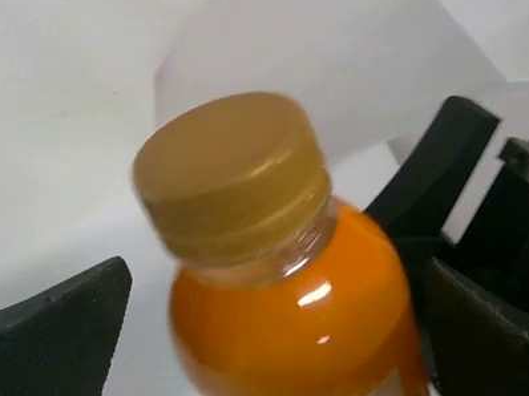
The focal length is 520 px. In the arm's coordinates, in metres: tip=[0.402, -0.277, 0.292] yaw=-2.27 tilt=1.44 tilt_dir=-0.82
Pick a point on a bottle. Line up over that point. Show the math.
Bottle: at (291, 322)
Spot straight below the gripper: (272, 269)
Error right in the picture ≈ -0.013 m (as if seen from straight overhead; perspective puts the point's pixel right of the landing spot)
Error up in the picture ≈ -0.024 m
Picture right, in the arm's axes = (cos(yaw), sin(yaw)) = (cos(-2.27), sin(-2.27)) = (-0.644, -0.765)
Picture up, in the arm's axes = (-sin(yaw), cos(yaw)) = (0.765, -0.644)
Move = error right · picture right + error up · picture up = -0.013 · (-0.644, -0.765) + (-0.024) · (0.765, -0.644) = (-0.010, 0.025) m
Goal = tip + move = (0.402, -0.277) + (-0.010, 0.025) = (0.392, -0.252) m
Length of the move = √((-0.010)² + 0.025²) = 0.027 m
Lined up to begin with (within 0.02 m)? 0.027 ≥ 0.02, so no
